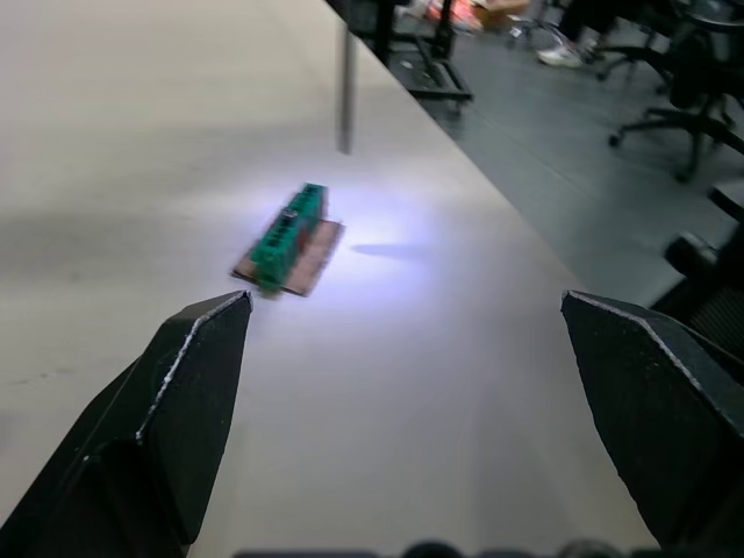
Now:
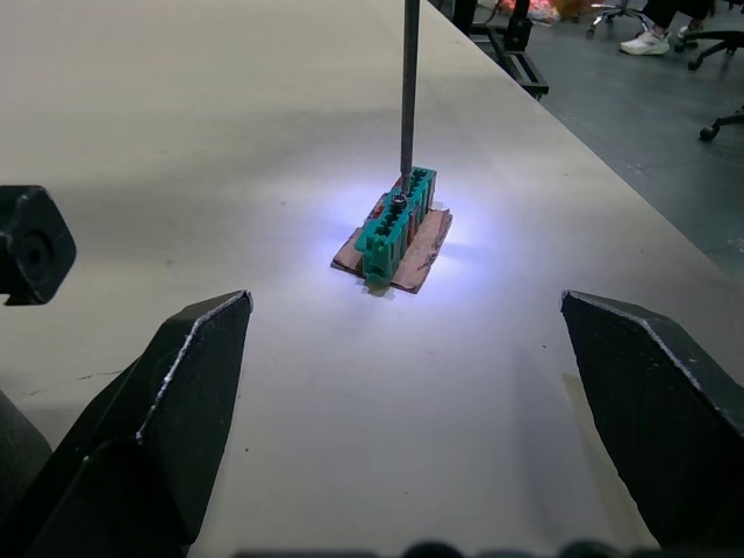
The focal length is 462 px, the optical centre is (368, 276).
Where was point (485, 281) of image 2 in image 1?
[369, 284]
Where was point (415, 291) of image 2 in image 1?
[306, 294]
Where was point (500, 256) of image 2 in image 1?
[385, 261]
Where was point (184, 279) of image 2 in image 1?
[87, 293]
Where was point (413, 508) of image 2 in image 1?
[290, 480]
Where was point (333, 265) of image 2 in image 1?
[232, 274]
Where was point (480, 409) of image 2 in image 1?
[355, 394]
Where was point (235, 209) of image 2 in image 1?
[140, 225]
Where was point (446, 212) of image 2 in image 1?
[339, 223]
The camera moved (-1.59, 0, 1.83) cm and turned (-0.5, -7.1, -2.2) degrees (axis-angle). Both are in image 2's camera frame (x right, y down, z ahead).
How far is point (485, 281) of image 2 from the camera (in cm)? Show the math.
Match in image 1: (369, 284)
Lens distortion: small
Corrected for the turn = (369, 284) rotated by (0.5, 7.1, 2.2) degrees = (426, 281)
Shift in x = 426 - 485 = -59 px
Pixels from centre = 426 - 368 = 58 px
Depth = (focal length * move right - pixels from centre * move ahead) / shift = (462 * (-1.59) - 58 * 1.83) / (-59) = (-734.58 - 106.14) / (-59) = -840.72 / (-59) = 14.2 cm
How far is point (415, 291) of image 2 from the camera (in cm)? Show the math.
Match in image 1: (306, 294)
Lens distortion: small
Corrected for the turn = (306, 294) rotated by (0.5, 7.1, 2.2) degrees = (363, 289)
Shift in x = 363 - 415 = -52 px
Pixels from centre = 363 - 368 = -5 px
Depth = (focal length * move right - pixels from centre * move ahead) / shift = (462 * (-1.59) - (-5) * 1.83) / (-52) = (-734.58 - (-9.15)) / (-52) = -725.43 / (-52) = 14.0 cm
